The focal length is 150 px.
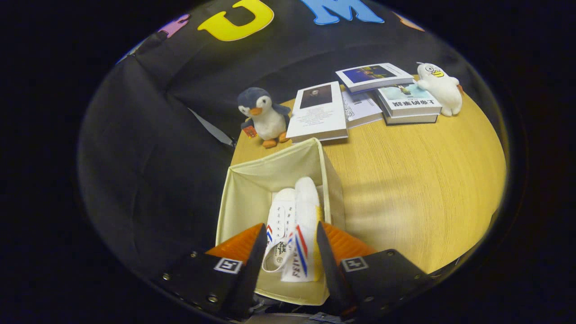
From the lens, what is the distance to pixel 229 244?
0.092 m

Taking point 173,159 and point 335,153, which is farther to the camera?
point 173,159

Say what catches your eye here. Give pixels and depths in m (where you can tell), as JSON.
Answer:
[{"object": "penguin toy", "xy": [265, 114], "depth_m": 0.433}, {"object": "white plush", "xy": [441, 87]}, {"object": "wooden table", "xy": [427, 180]}, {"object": "storage box", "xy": [251, 184], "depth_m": 0.348}]

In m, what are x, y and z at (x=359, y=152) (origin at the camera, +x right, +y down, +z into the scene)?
(0.177, -0.045, 0.360)

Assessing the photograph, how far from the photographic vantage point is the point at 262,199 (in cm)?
36.9

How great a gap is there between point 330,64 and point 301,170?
0.618 metres

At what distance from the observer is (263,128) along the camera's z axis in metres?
0.476

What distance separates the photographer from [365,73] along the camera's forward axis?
0.359 metres

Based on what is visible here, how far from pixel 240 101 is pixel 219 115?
1.926 ft

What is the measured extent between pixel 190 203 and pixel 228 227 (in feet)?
2.153

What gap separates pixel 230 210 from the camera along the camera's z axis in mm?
267

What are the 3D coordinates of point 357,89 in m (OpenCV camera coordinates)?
(0.200, -0.274, 0.358)

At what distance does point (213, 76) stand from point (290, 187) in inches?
30.45

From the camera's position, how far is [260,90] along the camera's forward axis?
1.247 feet

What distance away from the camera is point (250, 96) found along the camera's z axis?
369 mm

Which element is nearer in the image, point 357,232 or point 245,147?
point 357,232

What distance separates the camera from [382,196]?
281 mm

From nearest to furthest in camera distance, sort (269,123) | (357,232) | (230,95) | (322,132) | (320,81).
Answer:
(357,232)
(322,132)
(269,123)
(320,81)
(230,95)
